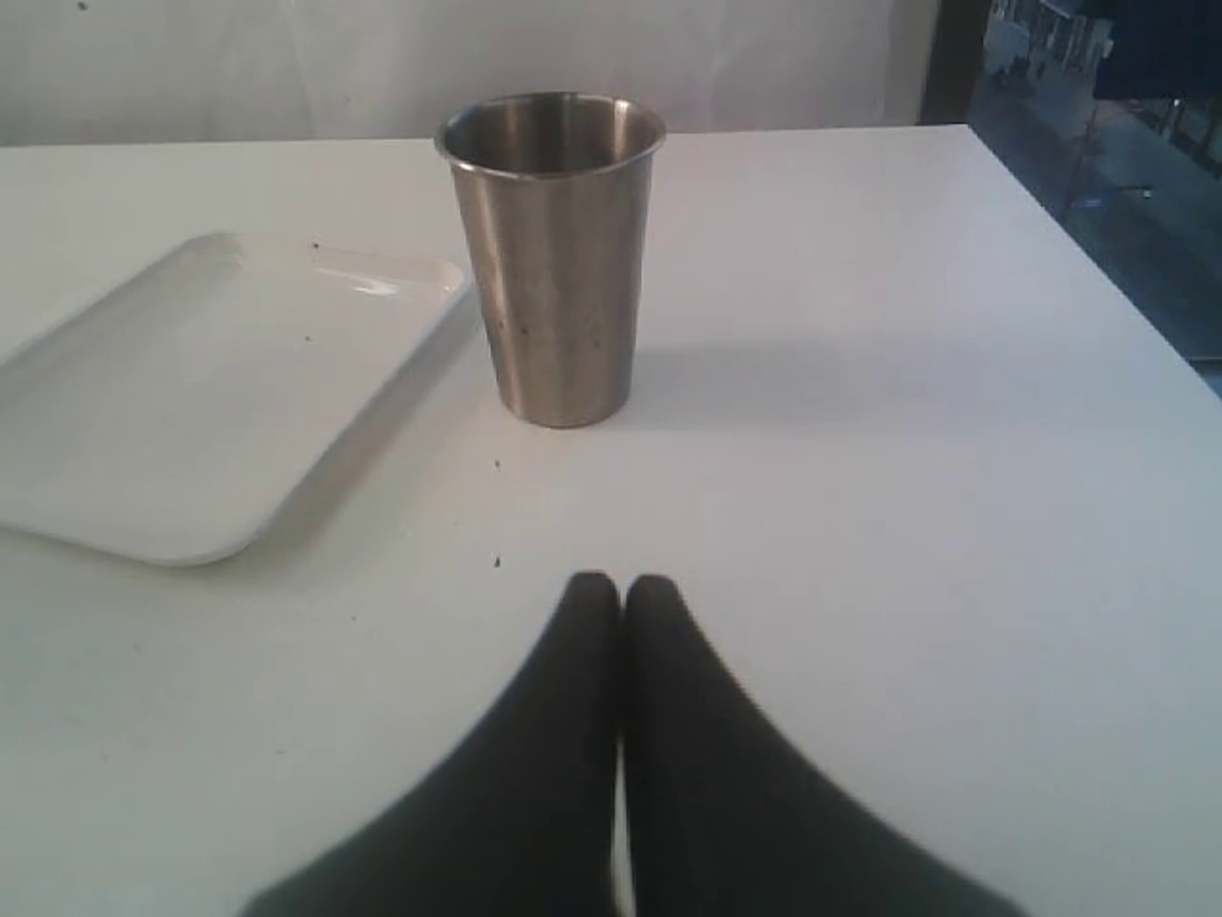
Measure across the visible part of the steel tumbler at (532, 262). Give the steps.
Real size ≈ 13.5 cm
Endpoints: (512, 410), (556, 92)
Size in pixels = √((556 - 512)² + (410 - 92)²) = 321 px
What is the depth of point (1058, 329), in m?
0.48
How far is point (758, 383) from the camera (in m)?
0.44
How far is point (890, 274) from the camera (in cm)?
53.2
